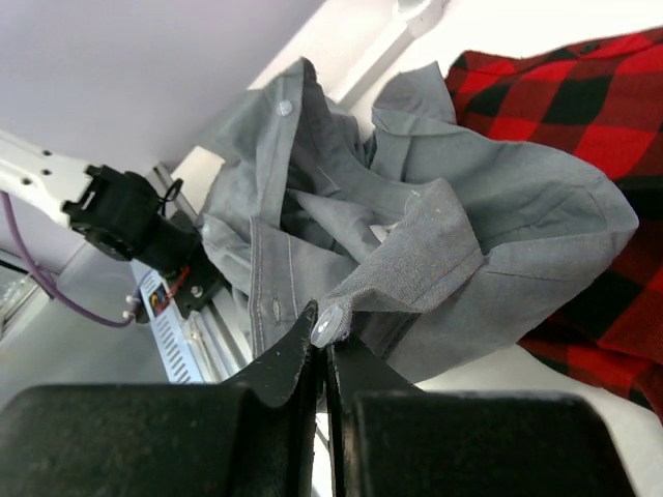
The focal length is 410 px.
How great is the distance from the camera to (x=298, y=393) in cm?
7.1

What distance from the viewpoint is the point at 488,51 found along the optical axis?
0.419 metres

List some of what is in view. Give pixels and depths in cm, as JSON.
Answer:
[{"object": "shirt", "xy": [435, 228], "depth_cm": 16.7}]

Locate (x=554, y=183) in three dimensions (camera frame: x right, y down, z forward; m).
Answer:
(0.118, -0.036, 0.212)

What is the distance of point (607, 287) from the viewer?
0.223 metres

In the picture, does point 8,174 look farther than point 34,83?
No

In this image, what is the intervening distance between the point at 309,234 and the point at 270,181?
4.6cm

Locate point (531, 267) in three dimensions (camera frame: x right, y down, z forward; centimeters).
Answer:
(8.8, 0.7, 17.7)

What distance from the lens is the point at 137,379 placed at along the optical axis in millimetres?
473

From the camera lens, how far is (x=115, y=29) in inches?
24.74

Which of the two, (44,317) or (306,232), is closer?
(306,232)

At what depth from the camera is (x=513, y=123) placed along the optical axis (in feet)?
1.084

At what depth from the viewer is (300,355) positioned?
93 millimetres

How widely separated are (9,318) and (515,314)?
94.6 centimetres

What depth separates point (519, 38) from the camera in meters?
0.402

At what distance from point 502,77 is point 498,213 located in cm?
20.8

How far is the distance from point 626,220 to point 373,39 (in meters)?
0.468

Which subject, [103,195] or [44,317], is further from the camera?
[44,317]
